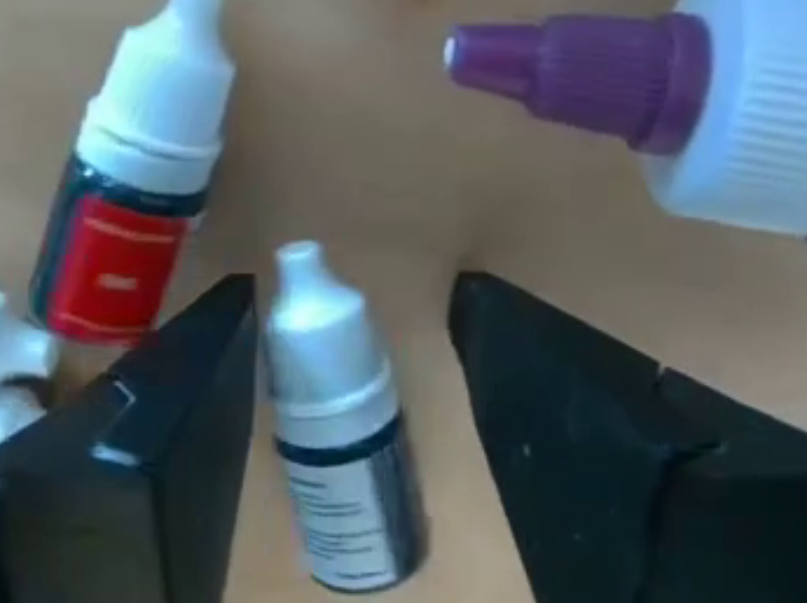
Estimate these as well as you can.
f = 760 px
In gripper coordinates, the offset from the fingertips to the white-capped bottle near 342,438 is 1 cm left, 1 cm down and 2 cm back.
